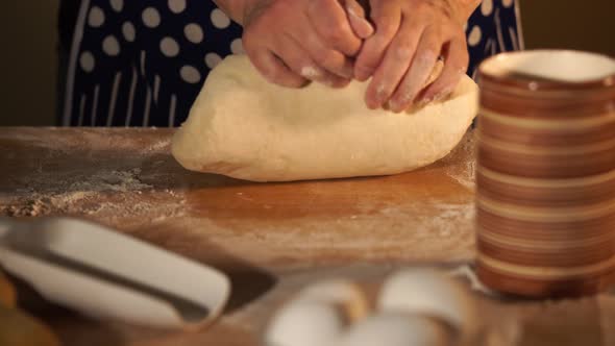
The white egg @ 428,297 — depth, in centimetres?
86.0 centimetres
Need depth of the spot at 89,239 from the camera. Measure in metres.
0.948 metres
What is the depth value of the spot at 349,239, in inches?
40.7 inches
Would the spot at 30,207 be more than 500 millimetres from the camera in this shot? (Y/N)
Y
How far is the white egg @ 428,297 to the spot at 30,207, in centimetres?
36.8 centimetres
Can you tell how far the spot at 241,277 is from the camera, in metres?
0.979 metres
